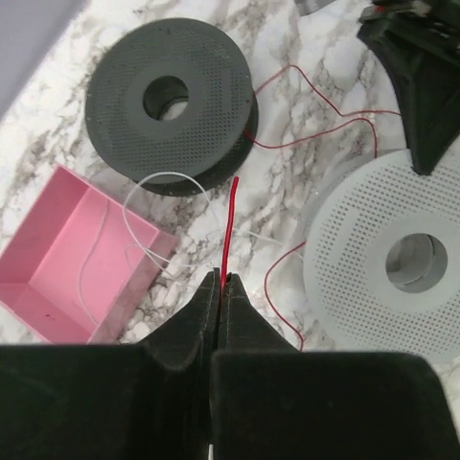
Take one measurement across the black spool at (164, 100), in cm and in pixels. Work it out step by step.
Actual span ≈ 20.6 cm
Edges: (86, 91), (258, 111)
Span in pixels = sqrt((258 - 86)^2 + (111 - 91)^2) = 173 px
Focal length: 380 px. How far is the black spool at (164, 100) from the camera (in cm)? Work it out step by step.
Distance = focal length * actual span / span in pixels = 380 * 20.6 / 173 = 45.2 cm
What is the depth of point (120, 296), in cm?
39.9
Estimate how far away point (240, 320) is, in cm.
9.5
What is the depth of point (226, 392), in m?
0.032
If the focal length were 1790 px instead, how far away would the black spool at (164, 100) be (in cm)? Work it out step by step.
Distance = focal length * actual span / span in pixels = 1790 * 20.6 / 173 = 213.1 cm
